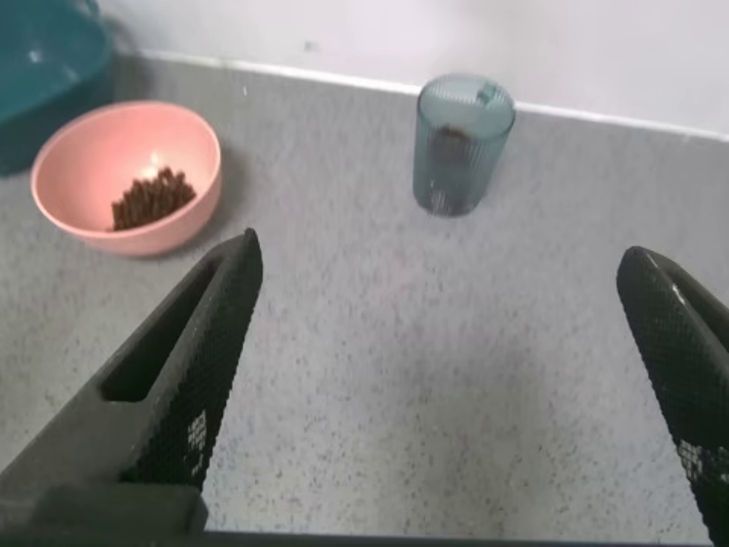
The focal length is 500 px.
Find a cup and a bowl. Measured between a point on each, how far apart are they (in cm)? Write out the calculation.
Cup: pixel (462, 143), depth ~ 39.8 cm
Bowl: pixel (79, 149), depth ~ 43.1 cm
Offset across the image ~ 33.3 cm
Depth offset = 43.1 - 39.8 = 3.3 cm
Total distance = sqrt(offset across the image**2 + depth offset**2) = sqrt(33.3**2 + 3.3**2) = 33.5 cm
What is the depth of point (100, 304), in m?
0.42
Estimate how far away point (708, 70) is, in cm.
51.8
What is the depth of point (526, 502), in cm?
36.0
